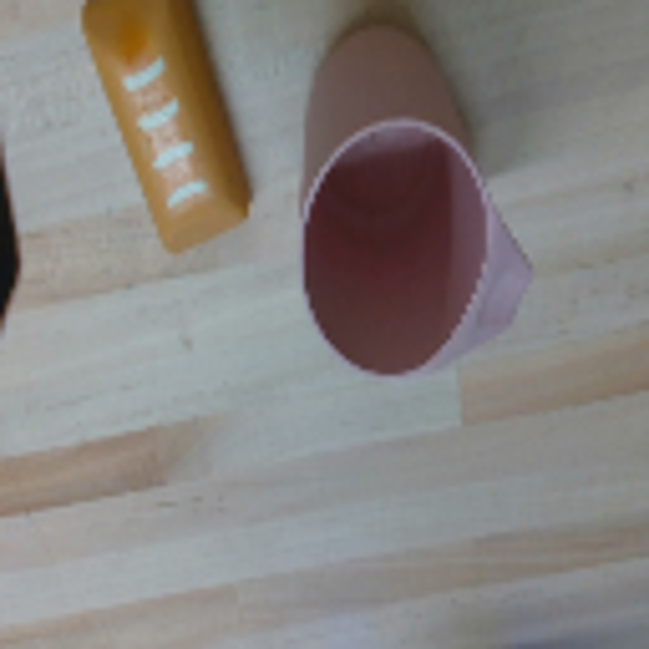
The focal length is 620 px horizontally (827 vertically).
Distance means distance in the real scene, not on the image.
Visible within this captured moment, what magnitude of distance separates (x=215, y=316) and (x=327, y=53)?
128 millimetres

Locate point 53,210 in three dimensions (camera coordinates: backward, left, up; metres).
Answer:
(-0.337, 0.145, 0.045)

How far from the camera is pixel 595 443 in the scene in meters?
0.403

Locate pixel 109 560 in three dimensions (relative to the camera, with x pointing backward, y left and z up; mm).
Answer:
(-427, 146, -121)

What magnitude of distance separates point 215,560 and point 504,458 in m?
0.200

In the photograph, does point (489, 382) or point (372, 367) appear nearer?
point (372, 367)

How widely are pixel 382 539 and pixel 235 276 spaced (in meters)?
0.175

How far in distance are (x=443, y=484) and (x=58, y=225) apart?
261 mm

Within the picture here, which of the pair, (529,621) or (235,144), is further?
(529,621)

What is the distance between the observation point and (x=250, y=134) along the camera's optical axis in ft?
1.061

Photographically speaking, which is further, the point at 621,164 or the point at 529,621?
the point at 529,621

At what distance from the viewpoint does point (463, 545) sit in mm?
431

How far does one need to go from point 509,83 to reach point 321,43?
0.096 metres

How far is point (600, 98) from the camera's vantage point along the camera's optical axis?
322 millimetres

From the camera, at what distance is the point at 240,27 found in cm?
30.5

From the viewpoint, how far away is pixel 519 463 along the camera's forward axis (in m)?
0.407

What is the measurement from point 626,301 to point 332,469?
0.191m

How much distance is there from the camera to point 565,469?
41.0 cm

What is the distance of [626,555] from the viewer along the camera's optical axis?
0.439 metres

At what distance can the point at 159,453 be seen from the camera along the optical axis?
0.396 metres

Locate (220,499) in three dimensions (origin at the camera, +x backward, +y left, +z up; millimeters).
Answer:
(-410, 68, -87)
